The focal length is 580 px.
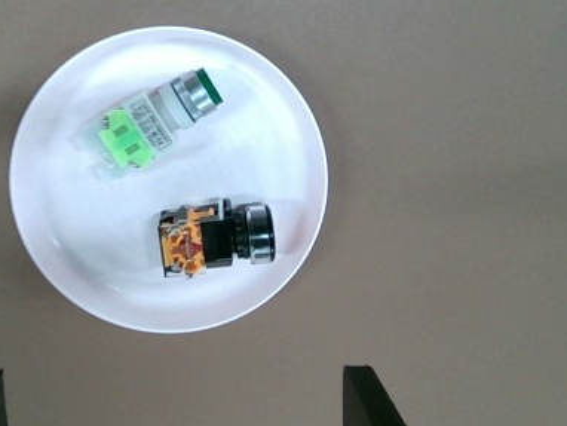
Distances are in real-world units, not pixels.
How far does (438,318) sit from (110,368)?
0.22 m

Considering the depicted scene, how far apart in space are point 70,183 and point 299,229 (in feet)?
0.47

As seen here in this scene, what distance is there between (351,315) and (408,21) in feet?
0.62

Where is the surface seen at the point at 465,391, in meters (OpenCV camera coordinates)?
(0.124, 0.123, 0.426)

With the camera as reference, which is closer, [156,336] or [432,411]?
[156,336]

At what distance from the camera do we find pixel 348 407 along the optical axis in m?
0.15

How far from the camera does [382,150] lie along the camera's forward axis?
1.192 ft

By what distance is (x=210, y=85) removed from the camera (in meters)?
0.31

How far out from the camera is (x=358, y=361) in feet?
1.33

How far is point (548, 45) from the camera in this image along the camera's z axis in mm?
360

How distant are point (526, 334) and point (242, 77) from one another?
0.26 metres

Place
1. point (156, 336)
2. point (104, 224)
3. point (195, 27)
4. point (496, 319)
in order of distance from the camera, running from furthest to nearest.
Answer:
point (496, 319) > point (156, 336) > point (104, 224) > point (195, 27)

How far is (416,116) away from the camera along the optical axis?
360mm

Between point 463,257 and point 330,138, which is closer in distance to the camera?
point 330,138

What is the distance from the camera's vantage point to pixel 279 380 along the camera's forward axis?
0.40 meters

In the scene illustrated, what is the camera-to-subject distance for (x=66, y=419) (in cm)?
38.3

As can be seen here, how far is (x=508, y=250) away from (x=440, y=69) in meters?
0.13

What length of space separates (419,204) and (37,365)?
269 mm

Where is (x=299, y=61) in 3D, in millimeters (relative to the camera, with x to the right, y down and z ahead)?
(9, -90, 338)

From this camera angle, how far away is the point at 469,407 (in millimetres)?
431

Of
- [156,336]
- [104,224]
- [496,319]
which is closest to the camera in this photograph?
[104,224]

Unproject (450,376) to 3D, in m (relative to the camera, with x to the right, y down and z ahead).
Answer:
(0.113, 0.111, 0.421)

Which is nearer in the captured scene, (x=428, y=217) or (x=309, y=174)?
(x=309, y=174)
